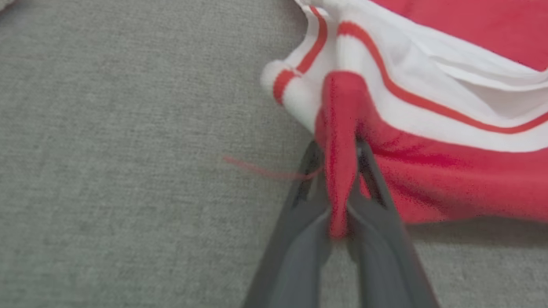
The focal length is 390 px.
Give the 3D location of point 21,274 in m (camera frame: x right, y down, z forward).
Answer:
(-0.071, 0.034, 0.125)

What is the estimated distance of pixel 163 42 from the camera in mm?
188

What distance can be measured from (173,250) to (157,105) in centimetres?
6.1

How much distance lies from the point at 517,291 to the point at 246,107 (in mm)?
128

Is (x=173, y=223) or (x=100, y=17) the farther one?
(x=100, y=17)

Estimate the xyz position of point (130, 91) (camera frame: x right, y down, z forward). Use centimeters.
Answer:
(-5.7, -2.6, 16.7)

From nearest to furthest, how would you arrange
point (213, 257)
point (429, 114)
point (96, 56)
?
point (213, 257) → point (429, 114) → point (96, 56)

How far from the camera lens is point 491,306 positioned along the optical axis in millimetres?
125

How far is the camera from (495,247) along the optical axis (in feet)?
0.451

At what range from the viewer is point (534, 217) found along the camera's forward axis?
0.438 ft

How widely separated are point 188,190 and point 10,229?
0.052m

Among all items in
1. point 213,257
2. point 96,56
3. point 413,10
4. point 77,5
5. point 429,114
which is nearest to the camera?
point 213,257

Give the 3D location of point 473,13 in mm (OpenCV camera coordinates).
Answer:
(133, -94, 232)

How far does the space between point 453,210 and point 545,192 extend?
0.038 metres

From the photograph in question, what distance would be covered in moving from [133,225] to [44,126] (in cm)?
5.4

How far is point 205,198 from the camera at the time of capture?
0.141 m

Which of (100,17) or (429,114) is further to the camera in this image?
(100,17)

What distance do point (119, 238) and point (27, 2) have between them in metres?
0.136

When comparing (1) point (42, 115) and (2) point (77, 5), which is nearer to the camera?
(1) point (42, 115)

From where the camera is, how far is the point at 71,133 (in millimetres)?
153

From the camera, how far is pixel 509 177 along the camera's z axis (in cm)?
13.7

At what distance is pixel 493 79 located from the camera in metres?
0.172

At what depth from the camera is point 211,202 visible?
141 mm
